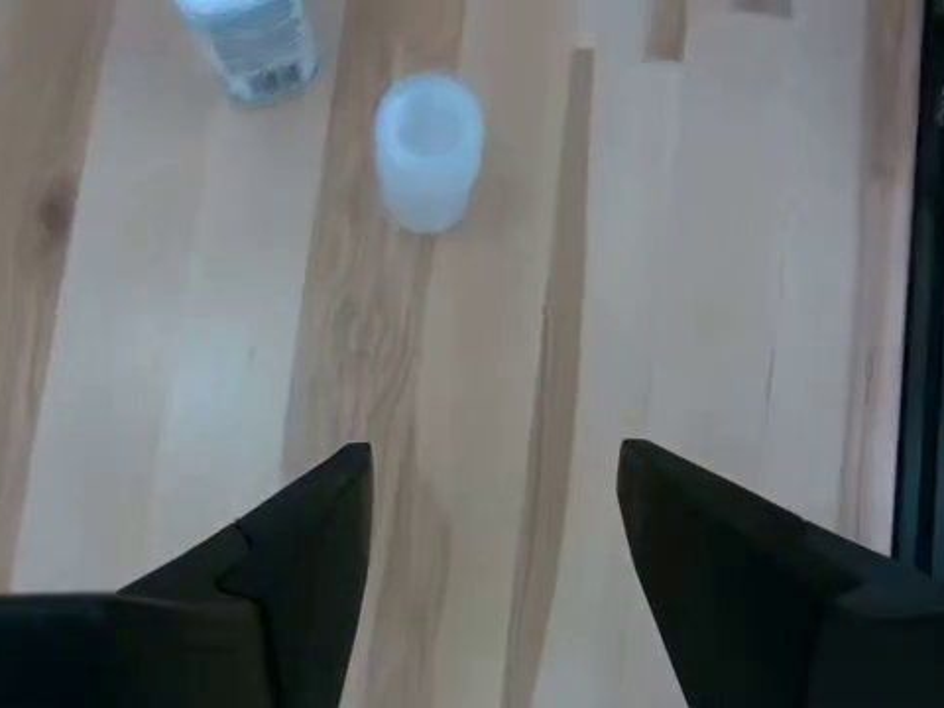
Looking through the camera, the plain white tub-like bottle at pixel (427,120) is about 18.3 cm away.
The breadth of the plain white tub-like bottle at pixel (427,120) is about 3.0 cm.
